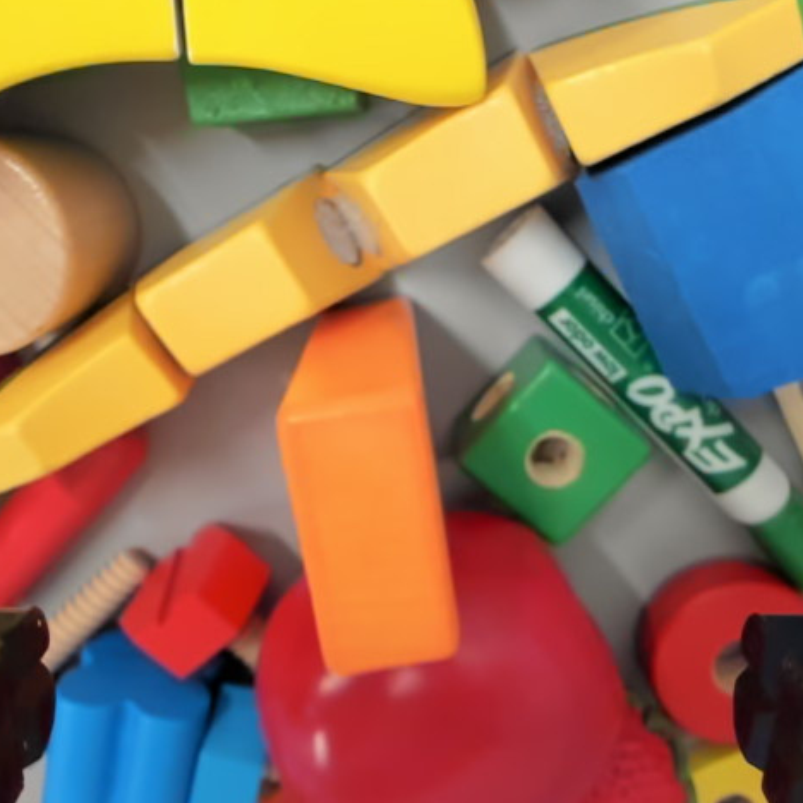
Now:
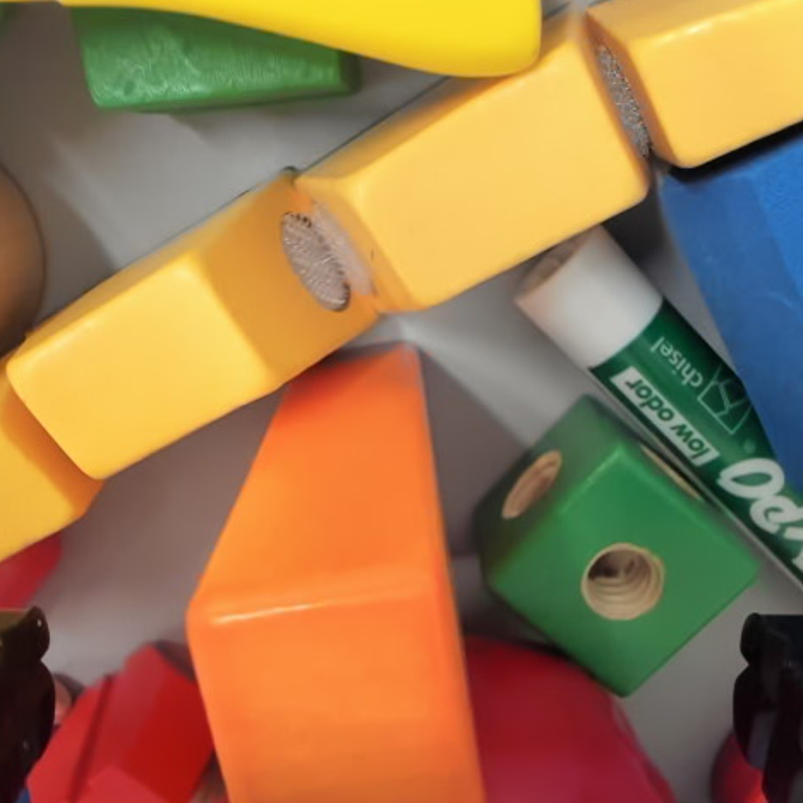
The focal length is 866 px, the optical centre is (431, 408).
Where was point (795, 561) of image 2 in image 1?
[684, 453]
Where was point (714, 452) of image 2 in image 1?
[623, 371]
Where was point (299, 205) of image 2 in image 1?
[326, 192]
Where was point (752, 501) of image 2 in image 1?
[651, 408]
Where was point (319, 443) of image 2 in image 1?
[343, 347]
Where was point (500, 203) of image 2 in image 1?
[461, 188]
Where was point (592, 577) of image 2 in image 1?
[535, 460]
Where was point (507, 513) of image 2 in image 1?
[475, 417]
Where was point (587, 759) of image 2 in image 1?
[526, 573]
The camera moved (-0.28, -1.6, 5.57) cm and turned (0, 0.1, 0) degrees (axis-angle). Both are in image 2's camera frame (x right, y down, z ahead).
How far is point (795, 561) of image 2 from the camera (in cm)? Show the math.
Match in image 1: (684, 453)
Lens distortion: small
With the camera's turn undone = (684, 453) rotated by (0, -0.1, 0) degrees = (682, 453)
Shift in x = 682 - 795 = -113 px
Pixels from centre = 682 - 431 = 251 px
Depth = (focal length × move right - pixels from centre × move ahead) / shift = (866 × (-0.28) - 251 × 5.57) / (-113) = (-242.48 - 1398.07) / (-113) = -1640.55 / (-113) = 14.5 cm
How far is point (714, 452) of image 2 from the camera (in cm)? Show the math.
Match in image 1: (623, 371)
Lens distortion: small
With the camera's turn undone = (623, 371) rotated by (0, -0.1, 0) degrees = (621, 371)
Shift in x = 621 - 714 = -93 px
Pixels from centre = 621 - 431 = 190 px
Depth = (focal length × move right - pixels from centre × move ahead) / shift = (866 × (-0.28) - 190 × 5.57) / (-93) = (-242.48 - 1058.3) / (-93) = -1300.78 / (-93) = 14.0 cm
